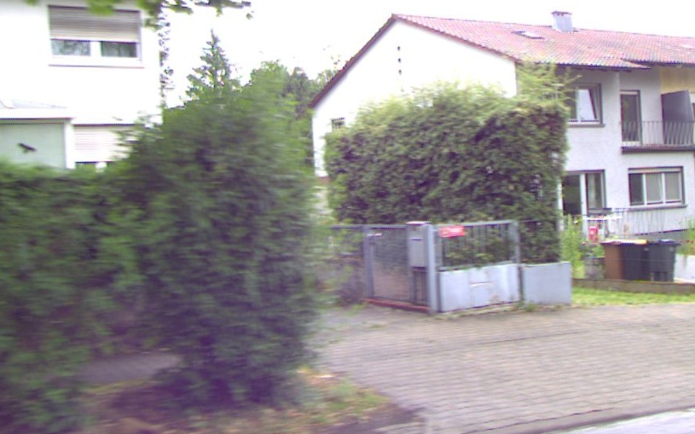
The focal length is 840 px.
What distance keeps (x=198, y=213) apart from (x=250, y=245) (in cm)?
49

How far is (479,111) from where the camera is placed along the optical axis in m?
12.1

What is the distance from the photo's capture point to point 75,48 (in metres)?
18.5

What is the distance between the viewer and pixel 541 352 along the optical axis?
8387mm

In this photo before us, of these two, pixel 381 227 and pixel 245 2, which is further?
pixel 381 227

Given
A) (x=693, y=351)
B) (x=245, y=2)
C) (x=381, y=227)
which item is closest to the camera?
(x=245, y=2)

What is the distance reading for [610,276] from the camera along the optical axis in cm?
1600

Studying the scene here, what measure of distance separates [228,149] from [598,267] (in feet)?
39.1

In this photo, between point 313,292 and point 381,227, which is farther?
point 381,227

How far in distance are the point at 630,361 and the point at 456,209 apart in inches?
194

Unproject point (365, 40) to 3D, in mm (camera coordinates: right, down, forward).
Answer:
(747, -6909, 33952)

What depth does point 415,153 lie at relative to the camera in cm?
1362

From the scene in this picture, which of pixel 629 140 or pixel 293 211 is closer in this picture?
pixel 293 211

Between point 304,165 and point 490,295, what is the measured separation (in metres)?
5.39

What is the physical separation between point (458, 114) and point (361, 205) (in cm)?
311

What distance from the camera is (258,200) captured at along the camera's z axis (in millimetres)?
6317

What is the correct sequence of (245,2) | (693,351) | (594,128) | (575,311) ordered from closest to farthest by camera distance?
(245,2) < (693,351) < (575,311) < (594,128)

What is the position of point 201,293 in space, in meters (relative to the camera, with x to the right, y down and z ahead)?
(-1.02, 0.51, 5.89)

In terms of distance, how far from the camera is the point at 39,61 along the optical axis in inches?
710

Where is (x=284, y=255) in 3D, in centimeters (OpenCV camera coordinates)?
(-47, 27, 623)

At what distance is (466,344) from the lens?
879 centimetres

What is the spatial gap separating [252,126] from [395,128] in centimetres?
760

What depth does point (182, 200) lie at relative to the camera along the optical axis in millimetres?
6086
